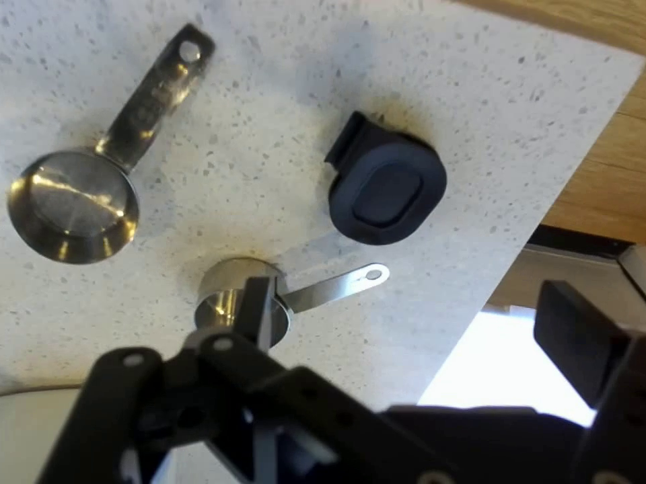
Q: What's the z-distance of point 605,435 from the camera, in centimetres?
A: about 7.9 cm
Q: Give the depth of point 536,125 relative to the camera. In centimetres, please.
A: about 25.2 cm
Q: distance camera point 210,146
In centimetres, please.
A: about 24.7 cm
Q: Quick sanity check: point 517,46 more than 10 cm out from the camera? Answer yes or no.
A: yes
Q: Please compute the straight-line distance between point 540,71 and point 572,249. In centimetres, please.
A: about 154.8 cm
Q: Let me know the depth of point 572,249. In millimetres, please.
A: about 1611 mm
